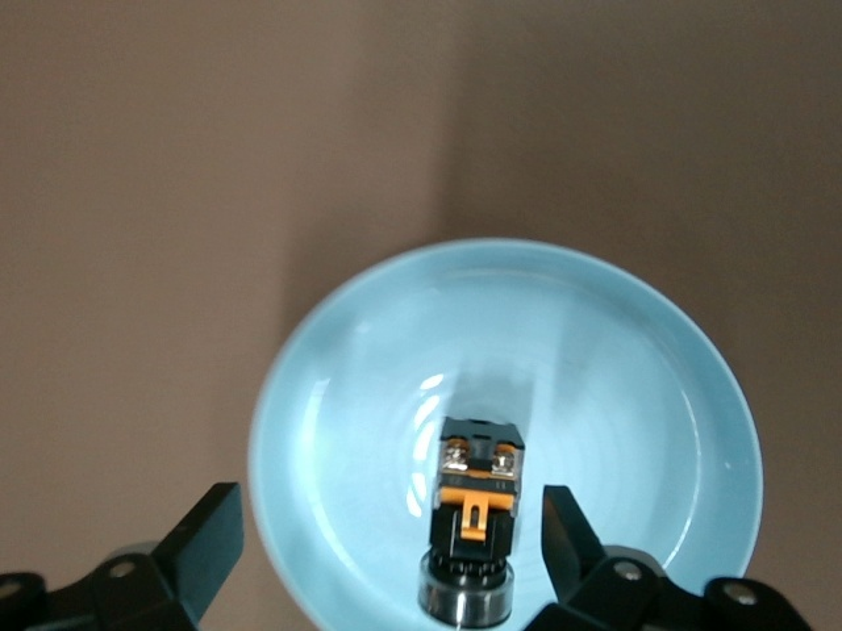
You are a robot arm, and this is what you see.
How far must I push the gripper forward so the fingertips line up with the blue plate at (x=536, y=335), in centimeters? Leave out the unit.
2.6
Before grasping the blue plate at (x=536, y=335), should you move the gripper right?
yes
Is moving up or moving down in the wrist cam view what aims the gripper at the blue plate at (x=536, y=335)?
up
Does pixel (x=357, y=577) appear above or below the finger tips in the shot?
below
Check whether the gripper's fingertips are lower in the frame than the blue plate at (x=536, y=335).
yes
